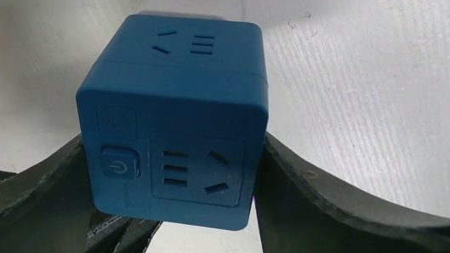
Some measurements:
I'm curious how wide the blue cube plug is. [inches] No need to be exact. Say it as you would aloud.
Two inches.
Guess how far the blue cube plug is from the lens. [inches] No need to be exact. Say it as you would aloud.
Four inches.
